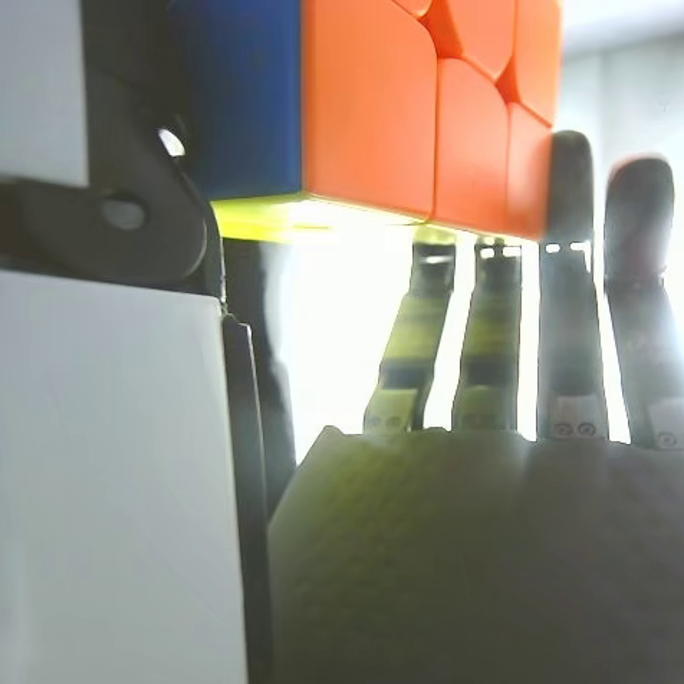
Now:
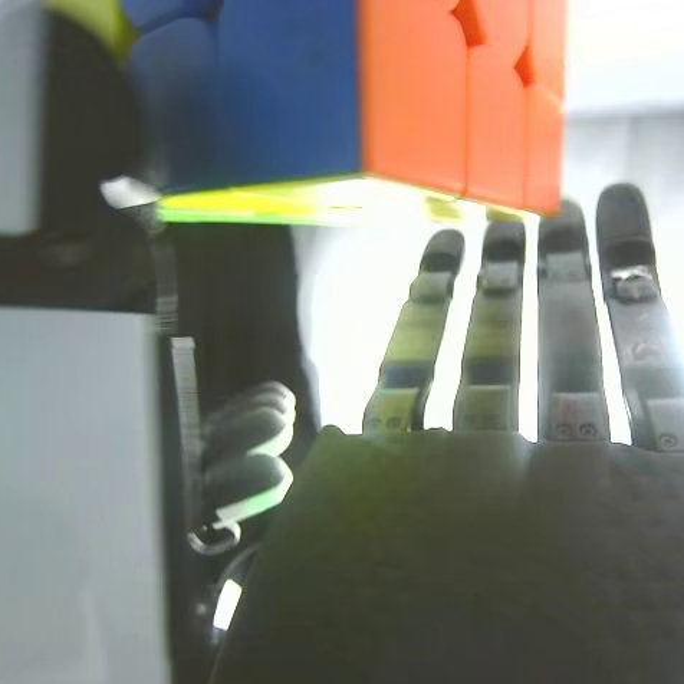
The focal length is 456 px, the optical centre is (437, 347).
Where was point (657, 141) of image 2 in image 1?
[631, 71]
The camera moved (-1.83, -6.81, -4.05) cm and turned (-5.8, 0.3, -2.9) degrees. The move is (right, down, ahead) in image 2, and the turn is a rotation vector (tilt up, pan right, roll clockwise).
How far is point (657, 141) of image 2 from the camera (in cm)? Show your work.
In image 1: (631, 71)
Lens distortion: too large to triangulate
Depth by eye: about 34.4 cm
